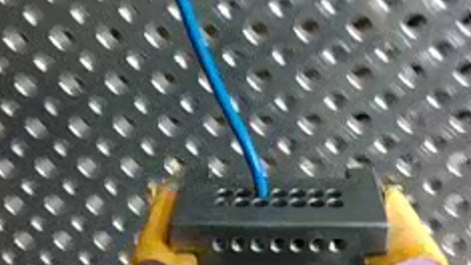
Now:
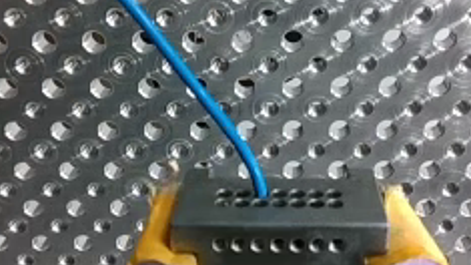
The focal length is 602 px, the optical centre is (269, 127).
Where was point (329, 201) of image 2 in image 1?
on the gripper
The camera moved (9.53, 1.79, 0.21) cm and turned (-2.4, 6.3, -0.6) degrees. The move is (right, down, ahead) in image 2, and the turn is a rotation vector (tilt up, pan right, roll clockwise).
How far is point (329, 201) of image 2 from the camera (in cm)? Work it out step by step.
Match in image 1: it moves with the camera, so can't triangulate
Depth by eye ~ 11.8 cm
